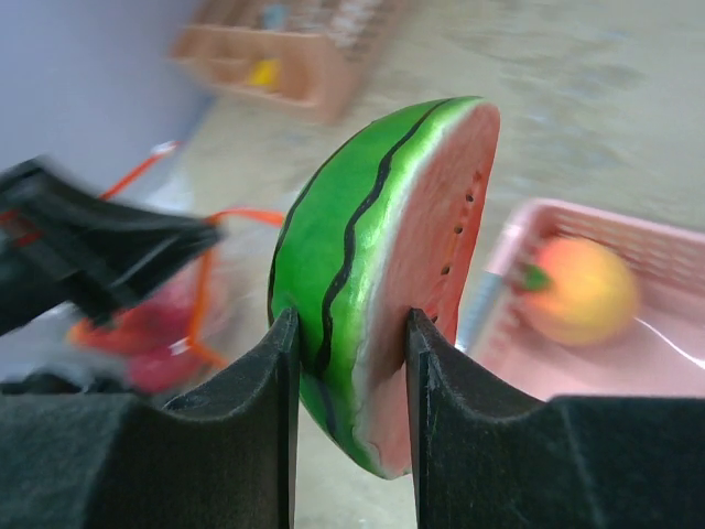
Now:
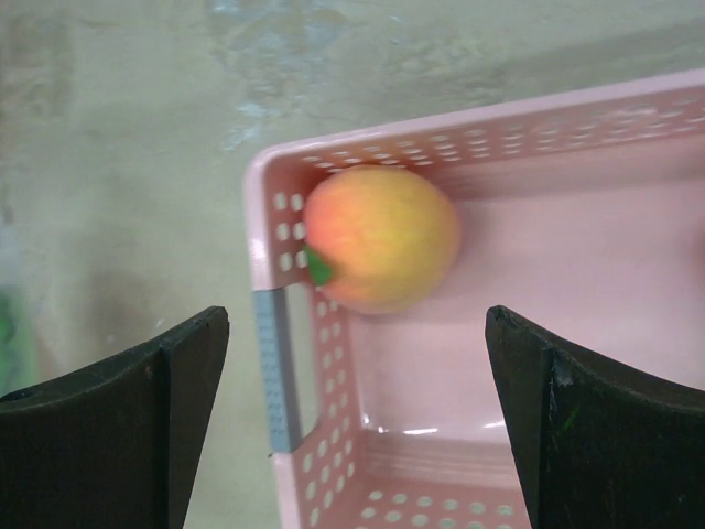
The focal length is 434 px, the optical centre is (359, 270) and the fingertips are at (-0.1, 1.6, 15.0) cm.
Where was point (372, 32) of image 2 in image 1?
[633, 174]
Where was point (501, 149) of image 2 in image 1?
[697, 280]
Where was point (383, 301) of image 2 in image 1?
[567, 323]
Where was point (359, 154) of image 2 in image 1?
[596, 230]
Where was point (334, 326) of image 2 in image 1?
[508, 336]
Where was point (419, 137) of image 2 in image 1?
[646, 234]
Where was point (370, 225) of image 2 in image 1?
[585, 269]
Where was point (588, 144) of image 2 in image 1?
out of view
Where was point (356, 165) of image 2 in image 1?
[588, 239]
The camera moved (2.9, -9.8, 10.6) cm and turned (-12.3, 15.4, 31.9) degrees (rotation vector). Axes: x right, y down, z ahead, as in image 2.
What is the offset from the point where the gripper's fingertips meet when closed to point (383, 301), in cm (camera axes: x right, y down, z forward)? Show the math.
Match in image 1: (567, 323)
Lens distortion: small
With the camera's turn undone = (567, 323) rotated by (12.3, -15.4, -31.9) degrees = (417, 153)
Parallax in y = 153 - 301 = -148 px
Pixels from centre = 153 - 270 = -117 px
Depth = (focal length * move down - pixels from centre * move ahead) / parallax = (434 * (-9.8) - (-117) * 10.6) / (-148) = (-4253.2 - (-1240.2)) / (-148) = -3013 / (-148) = 20.4 cm
Right of the camera = (x - centre x) * depth / focal length = (383 - 359) * 20.4 / 434 = 1.1 cm
Down from the camera = (y - centre y) * depth / focal length = (301 - 270) * 20.4 / 434 = 1.5 cm
From the fingertips = (right, down, depth) - fingertips = (1.1, 1.5, 20.4) - (-0.1, 1.6, 15.0) = (1.2, -0.1, 5.4) cm
If I closed now, would that point be between the fingertips? no
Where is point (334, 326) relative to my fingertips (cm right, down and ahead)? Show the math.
Match in image 1: (508, 336)
Lens distortion: small
With the camera's turn undone = (508, 336) rotated by (12.3, -15.4, -31.9) degrees = (378, 192)
Parallax in y = 192 - 326 = -134 px
Pixels from centre = 192 - 270 = -78 px
Depth = (focal length * move down - pixels from centre * move ahead) / parallax = (434 * (-9.8) - (-78) * 10.6) / (-134) = (-4253.2 - (-826.8)) / (-134) = -3426.4 / (-134) = 25.6 cm
Right of the camera = (x - centre x) * depth / focal length = (334 - 359) * 25.6 / 434 = -1.5 cm
Down from the camera = (y - centre y) * depth / focal length = (326 - 270) * 25.6 / 434 = 3.3 cm
From the fingertips = (right, down, depth) - fingertips = (-1.5, 3.3, 25.6) - (-0.1, 1.6, 15.0) = (-1.4, 1.7, 10.6) cm
If I closed now, would that point be between the fingertips? no
